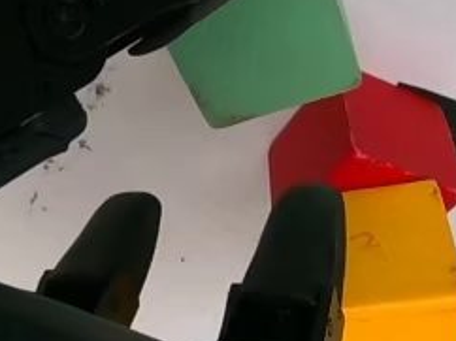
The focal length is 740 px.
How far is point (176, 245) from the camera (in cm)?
34.6
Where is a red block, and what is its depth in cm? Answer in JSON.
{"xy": [366, 138], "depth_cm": 23.8}
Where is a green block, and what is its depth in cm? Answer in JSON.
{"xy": [272, 27], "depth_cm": 20.0}
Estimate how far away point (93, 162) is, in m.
0.309
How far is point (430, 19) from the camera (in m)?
0.253
